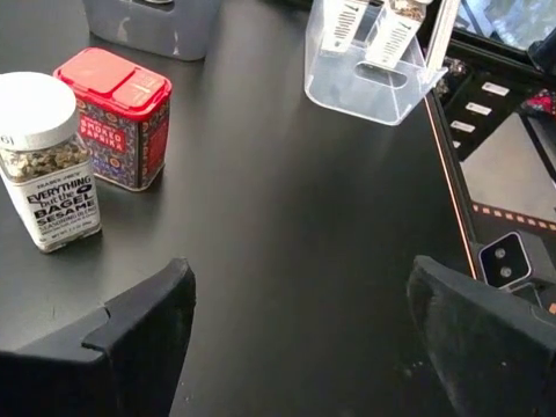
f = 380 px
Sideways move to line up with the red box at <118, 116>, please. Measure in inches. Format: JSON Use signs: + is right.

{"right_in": -4.1}

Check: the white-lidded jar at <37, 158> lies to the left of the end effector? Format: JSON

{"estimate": true}

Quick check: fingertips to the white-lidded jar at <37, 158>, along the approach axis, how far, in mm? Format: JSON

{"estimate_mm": 87}

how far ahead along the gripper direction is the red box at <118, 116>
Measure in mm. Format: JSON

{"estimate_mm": 147}

